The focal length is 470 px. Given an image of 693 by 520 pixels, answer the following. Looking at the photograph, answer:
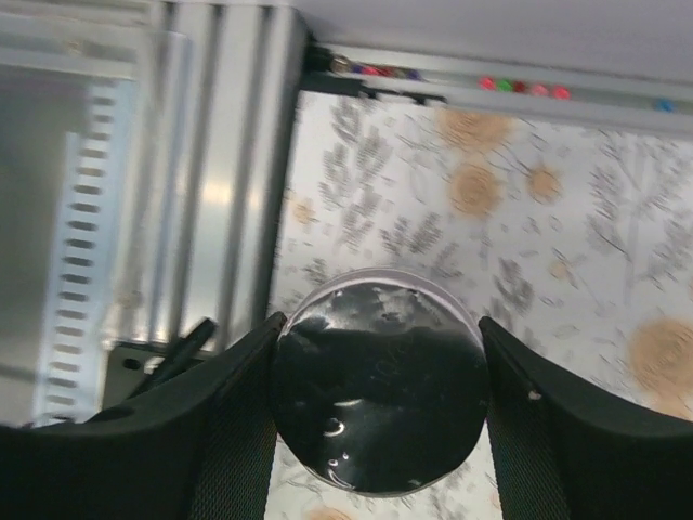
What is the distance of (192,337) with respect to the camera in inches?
11.22

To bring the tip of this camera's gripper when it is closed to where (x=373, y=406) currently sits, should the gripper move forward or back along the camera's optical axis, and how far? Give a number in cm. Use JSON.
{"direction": "back", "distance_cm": 3.6}

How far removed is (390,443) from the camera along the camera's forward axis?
11.2cm

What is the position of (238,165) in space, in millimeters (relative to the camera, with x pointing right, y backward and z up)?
(-62, -280, 55)

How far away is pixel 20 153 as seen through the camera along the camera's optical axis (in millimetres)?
308

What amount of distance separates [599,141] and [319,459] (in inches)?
8.77

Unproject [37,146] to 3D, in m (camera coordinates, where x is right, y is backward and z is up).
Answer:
(-0.189, -0.305, 0.070)

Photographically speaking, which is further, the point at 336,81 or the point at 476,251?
the point at 336,81

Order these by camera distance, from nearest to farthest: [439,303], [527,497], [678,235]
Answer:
[527,497], [439,303], [678,235]

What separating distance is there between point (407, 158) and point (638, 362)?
16.9 centimetres

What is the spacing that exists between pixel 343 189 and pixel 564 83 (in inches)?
6.30

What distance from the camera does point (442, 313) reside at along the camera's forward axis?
0.112m

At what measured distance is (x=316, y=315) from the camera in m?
0.116

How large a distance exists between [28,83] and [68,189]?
7.1 centimetres

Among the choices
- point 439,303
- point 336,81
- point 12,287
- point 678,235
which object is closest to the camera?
point 439,303

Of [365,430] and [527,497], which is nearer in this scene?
[527,497]

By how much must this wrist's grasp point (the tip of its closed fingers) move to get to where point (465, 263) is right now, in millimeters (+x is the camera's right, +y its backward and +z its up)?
(54, -107, 18)

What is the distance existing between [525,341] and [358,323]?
0.555 feet

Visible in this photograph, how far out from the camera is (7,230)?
1.015 feet

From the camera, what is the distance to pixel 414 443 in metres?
0.111

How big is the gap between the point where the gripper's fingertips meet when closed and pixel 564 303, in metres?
0.144

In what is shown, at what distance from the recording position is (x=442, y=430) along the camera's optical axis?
4.34 inches

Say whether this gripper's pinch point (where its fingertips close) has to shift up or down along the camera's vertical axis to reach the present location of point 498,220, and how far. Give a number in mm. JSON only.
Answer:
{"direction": "up", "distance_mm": 42}

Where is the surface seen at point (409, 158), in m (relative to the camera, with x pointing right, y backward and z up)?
(0.036, -0.261, 0.057)

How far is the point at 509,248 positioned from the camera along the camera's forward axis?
251mm

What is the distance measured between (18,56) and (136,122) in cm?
9.0

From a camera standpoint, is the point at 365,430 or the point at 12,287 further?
the point at 12,287
